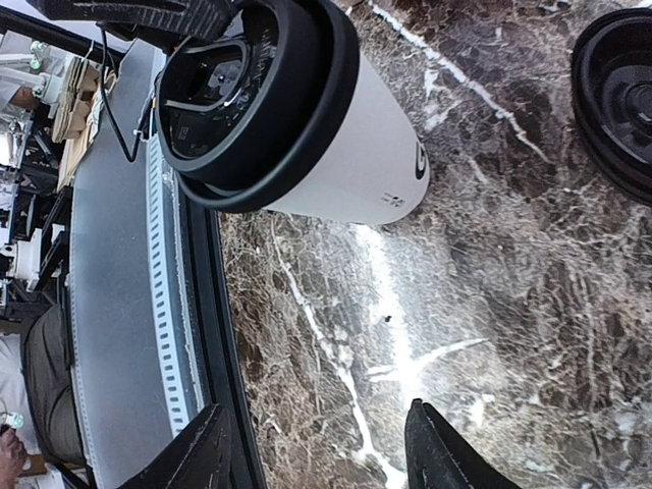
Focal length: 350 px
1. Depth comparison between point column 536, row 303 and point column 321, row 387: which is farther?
Point column 321, row 387
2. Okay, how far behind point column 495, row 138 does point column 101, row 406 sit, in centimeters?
26.9 centimeters
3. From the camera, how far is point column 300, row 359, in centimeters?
22.4 centimeters
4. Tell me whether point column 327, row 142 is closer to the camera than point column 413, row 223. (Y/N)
Y
